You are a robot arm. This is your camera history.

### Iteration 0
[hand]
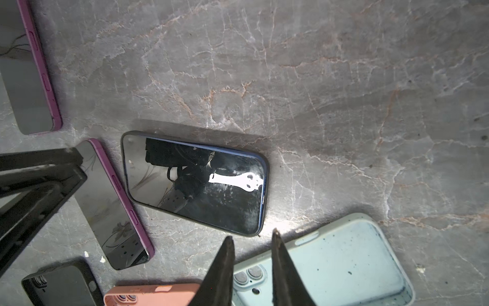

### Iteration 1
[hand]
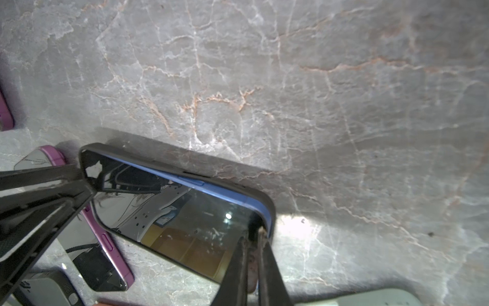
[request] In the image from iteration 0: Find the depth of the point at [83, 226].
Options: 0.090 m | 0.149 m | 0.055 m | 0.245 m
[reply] 0.245 m
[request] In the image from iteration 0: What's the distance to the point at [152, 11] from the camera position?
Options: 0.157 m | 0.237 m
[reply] 0.157 m

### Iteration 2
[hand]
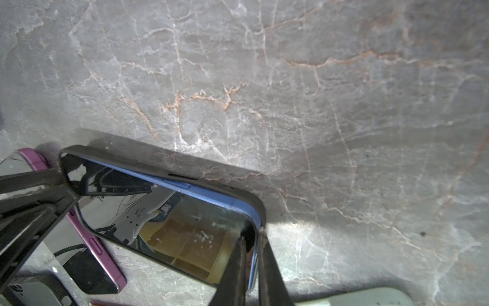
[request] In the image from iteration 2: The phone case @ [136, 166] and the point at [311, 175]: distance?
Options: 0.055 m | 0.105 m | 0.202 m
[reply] 0.105 m

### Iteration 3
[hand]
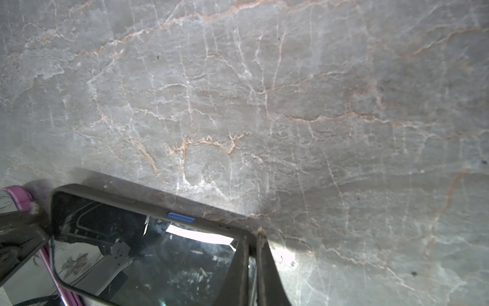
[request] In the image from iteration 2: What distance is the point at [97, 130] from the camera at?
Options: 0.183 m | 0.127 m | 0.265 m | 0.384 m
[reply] 0.127 m
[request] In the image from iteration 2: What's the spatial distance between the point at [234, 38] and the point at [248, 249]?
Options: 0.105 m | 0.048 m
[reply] 0.105 m
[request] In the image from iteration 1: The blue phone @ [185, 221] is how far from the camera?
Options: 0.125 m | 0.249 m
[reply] 0.125 m
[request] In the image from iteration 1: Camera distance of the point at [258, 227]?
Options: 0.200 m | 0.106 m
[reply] 0.106 m
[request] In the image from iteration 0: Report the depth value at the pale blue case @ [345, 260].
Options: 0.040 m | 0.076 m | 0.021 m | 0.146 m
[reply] 0.146 m
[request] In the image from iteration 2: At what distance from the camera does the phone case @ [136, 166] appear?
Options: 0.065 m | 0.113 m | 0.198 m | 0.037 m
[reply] 0.113 m
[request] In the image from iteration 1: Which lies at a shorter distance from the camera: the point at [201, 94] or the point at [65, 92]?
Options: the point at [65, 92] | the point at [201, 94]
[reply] the point at [201, 94]
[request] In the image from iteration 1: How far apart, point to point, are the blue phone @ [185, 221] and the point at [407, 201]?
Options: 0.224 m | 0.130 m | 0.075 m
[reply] 0.130 m
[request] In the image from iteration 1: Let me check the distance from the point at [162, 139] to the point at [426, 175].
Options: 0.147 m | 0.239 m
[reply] 0.147 m
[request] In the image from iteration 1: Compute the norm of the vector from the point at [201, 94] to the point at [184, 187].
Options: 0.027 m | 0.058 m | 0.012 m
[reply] 0.058 m
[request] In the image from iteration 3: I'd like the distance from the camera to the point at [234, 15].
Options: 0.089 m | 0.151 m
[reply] 0.089 m
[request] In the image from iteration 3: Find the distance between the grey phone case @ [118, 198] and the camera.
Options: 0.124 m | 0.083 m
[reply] 0.124 m
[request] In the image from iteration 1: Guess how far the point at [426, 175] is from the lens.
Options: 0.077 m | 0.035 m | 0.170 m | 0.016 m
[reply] 0.077 m
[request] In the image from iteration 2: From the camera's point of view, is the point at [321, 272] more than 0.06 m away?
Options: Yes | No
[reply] Yes
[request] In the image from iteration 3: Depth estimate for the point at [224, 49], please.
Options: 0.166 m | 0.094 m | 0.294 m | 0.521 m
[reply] 0.094 m
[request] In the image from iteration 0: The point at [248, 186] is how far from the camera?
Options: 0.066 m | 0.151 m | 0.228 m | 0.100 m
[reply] 0.151 m
